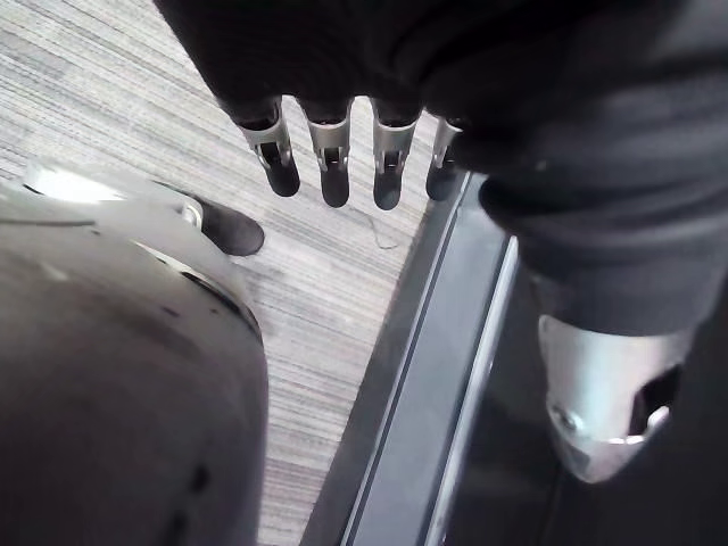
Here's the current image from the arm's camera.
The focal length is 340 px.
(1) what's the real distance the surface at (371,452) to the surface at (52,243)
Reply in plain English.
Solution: It's about 46.3 centimetres.
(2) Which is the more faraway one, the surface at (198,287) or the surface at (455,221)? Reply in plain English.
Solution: the surface at (455,221)
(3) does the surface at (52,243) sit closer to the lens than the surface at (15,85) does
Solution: yes
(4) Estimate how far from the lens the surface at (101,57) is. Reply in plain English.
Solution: 49.2 centimetres.
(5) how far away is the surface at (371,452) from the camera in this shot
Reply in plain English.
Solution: Depth: 47.8 centimetres.
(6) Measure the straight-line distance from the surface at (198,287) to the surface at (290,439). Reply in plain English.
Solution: approx 47.8 centimetres
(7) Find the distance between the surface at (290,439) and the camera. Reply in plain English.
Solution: That's 55.0 centimetres.
